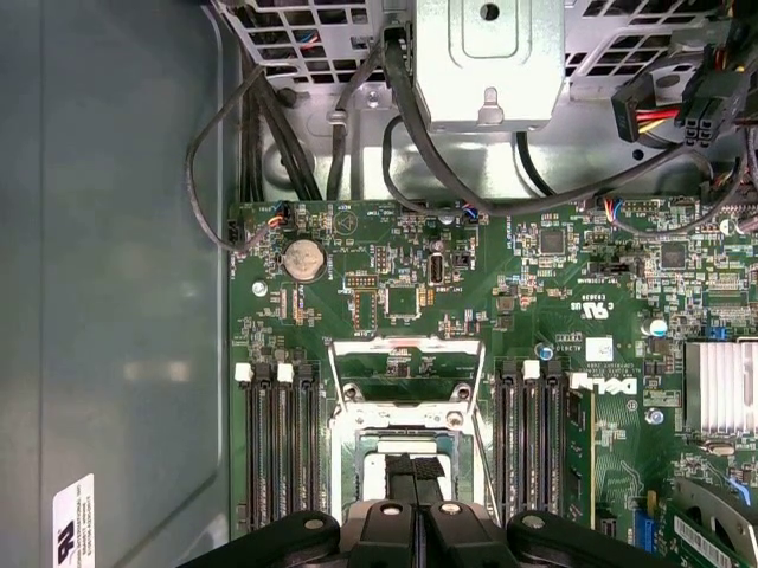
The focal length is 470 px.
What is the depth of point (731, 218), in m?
0.225
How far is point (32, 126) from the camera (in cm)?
11.9
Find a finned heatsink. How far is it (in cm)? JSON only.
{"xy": [723, 386], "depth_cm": 21.4}
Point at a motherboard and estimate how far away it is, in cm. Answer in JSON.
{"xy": [391, 266], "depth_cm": 23.5}
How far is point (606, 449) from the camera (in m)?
0.228
